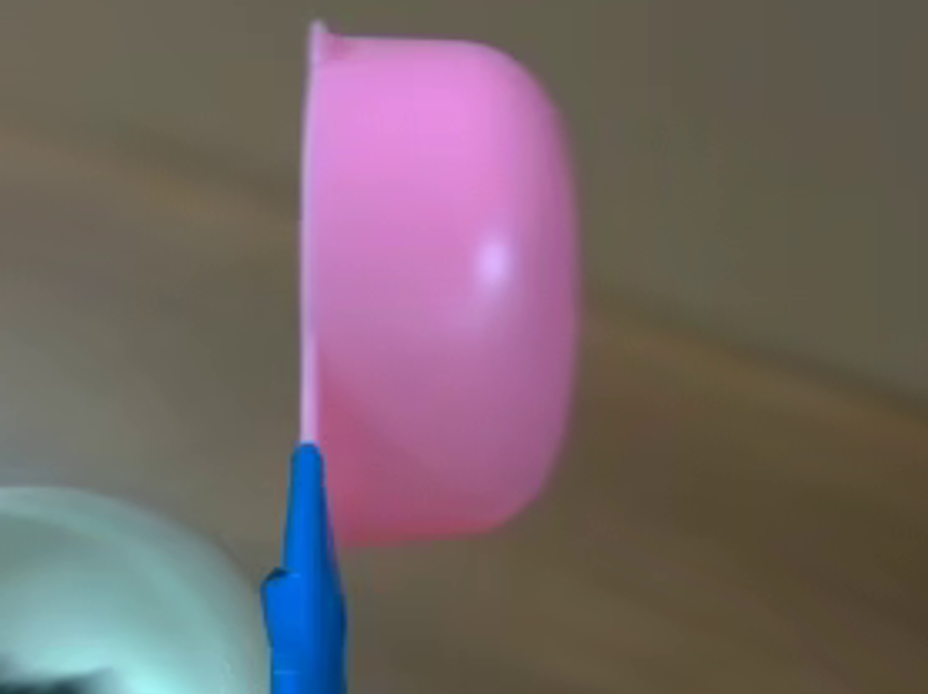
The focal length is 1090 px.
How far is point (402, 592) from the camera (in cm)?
41.2
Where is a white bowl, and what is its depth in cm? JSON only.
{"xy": [35, 578], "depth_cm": 33.4}
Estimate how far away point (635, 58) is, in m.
0.398
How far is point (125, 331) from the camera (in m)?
0.501
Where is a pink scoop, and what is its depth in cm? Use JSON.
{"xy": [442, 228], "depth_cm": 12.6}
